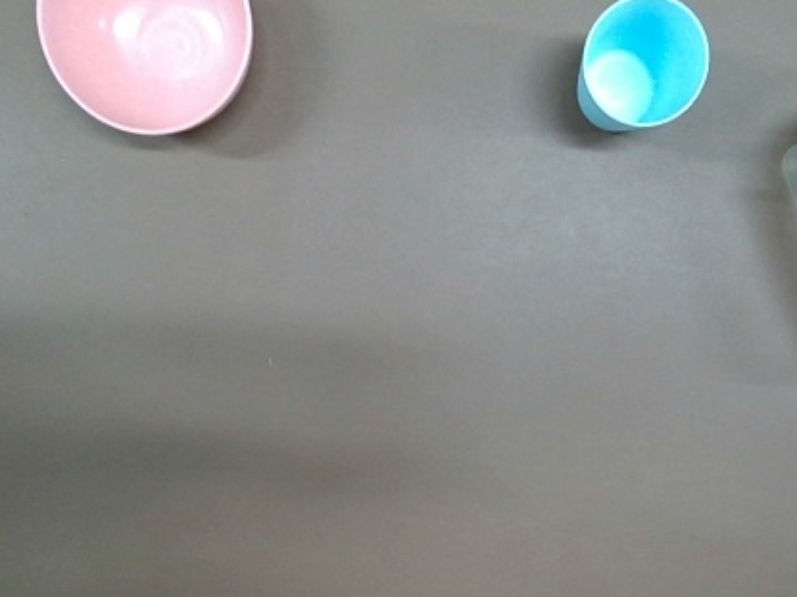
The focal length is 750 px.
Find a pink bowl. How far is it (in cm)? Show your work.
Position in the image: (144, 33)
Edges: (39, 36), (250, 36)
Size in pixels = 250 - 39 = 211 px
Actual size ≈ 12.8 cm
Distance = focal length · actual size / size in pixels = 750 · 12.8 / 211 = 45.5 cm
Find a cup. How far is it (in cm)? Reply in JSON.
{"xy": [644, 62], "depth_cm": 50.6}
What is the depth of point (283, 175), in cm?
52.6
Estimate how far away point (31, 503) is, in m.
0.568
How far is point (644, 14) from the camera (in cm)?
46.1
